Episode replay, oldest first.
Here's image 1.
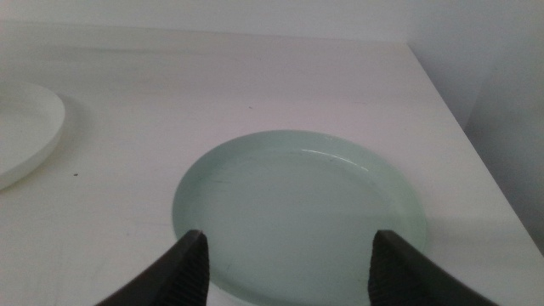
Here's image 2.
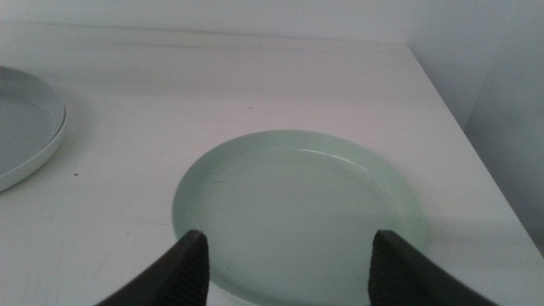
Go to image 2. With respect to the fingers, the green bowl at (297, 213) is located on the right.
